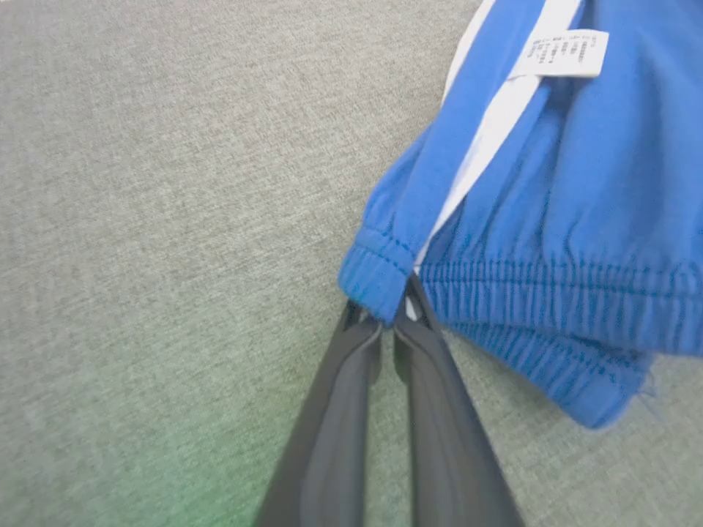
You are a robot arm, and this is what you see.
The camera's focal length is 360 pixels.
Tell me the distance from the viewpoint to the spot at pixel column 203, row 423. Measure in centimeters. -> About 10 cm.
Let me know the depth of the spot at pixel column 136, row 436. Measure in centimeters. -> Approximately 9 cm.
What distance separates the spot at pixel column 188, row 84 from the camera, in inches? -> I'd estimate 6 in.
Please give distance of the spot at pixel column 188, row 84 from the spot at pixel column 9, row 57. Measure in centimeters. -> My estimate is 8 cm.
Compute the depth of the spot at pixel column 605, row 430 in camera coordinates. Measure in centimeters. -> Close to 10 cm.
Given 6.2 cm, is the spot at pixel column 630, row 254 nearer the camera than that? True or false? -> false
